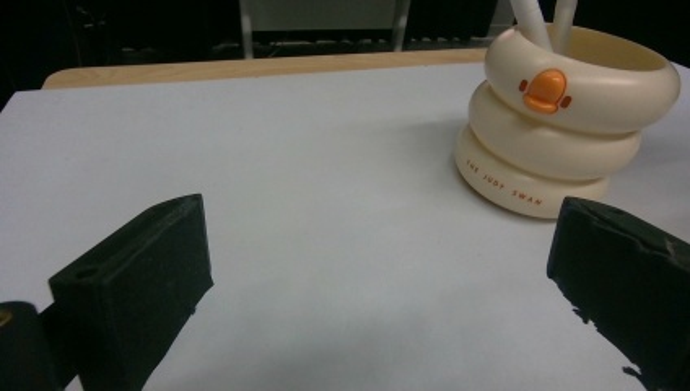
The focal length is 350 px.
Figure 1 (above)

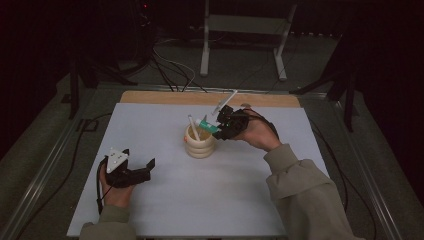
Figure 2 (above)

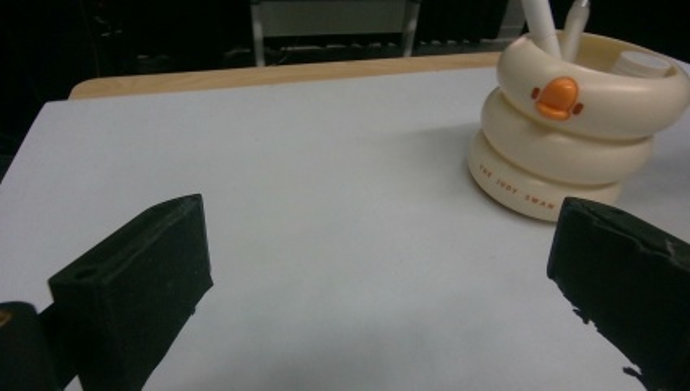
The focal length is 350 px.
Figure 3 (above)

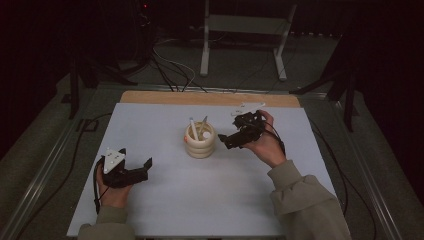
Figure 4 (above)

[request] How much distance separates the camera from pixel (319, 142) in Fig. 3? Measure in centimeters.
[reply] 29.2
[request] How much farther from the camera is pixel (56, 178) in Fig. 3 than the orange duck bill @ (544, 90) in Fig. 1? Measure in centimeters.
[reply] 5.8
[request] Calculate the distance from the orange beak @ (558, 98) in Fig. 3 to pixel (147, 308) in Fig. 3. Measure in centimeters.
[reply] 20.2
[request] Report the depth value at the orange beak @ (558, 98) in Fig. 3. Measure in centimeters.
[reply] 18.3
